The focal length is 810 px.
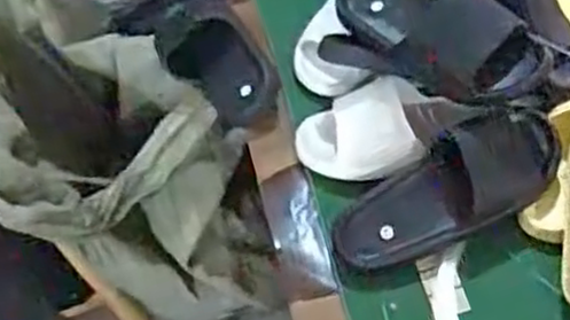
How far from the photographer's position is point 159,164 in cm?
107.0

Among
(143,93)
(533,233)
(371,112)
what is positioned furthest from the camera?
(143,93)

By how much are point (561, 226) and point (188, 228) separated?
0.516 metres

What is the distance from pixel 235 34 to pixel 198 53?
57 mm

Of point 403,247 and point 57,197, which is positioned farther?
point 57,197

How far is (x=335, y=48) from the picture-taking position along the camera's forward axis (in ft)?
3.047

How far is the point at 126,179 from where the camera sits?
1059 millimetres

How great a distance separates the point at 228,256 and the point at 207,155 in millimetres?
139

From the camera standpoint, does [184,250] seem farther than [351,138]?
Yes

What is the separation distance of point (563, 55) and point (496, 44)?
8.2 centimetres

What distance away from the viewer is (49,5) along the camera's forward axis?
125.8 cm

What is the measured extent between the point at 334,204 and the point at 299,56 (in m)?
0.225

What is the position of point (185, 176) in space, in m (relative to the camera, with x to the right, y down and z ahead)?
(-0.128, 0.022, 1.121)

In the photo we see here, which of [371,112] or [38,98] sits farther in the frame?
[38,98]

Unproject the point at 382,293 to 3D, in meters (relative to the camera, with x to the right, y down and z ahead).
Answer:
(0.102, 0.140, 0.844)

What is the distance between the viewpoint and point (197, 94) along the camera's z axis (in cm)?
110.6

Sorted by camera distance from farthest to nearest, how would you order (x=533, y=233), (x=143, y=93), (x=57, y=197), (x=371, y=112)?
1. (x=143, y=93)
2. (x=57, y=197)
3. (x=371, y=112)
4. (x=533, y=233)

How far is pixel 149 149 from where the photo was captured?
1083mm

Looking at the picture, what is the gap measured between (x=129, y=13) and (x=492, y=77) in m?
0.601

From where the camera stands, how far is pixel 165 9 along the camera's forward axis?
1.187 m

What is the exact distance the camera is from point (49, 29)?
1.199 meters

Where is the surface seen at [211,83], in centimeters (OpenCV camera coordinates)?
(-9.2, -10.0, 110.1)

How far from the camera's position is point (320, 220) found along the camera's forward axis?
35.51 inches
